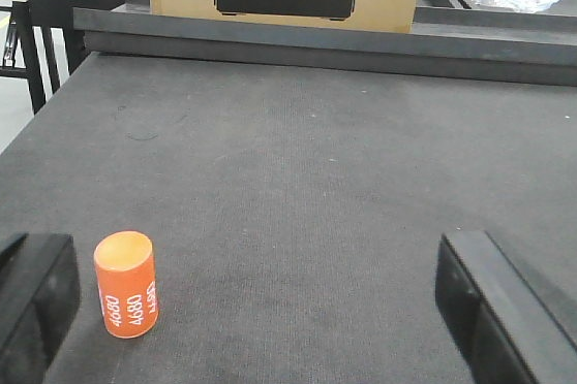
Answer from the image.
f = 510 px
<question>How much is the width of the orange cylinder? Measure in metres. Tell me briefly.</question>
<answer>About 0.043m, judging by the image.</answer>
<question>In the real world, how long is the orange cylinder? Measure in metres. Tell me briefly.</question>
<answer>About 0.087m.</answer>
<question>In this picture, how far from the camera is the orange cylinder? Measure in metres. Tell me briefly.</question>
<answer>0.399m.</answer>
